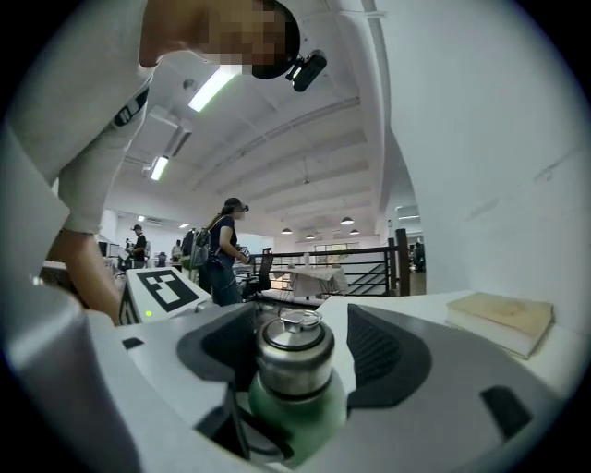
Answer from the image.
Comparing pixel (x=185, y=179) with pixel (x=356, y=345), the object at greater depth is pixel (x=185, y=179).
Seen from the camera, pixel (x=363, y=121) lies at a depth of seven feet.
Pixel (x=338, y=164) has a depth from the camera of thirteen feet.
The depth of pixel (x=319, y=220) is twenty feet.
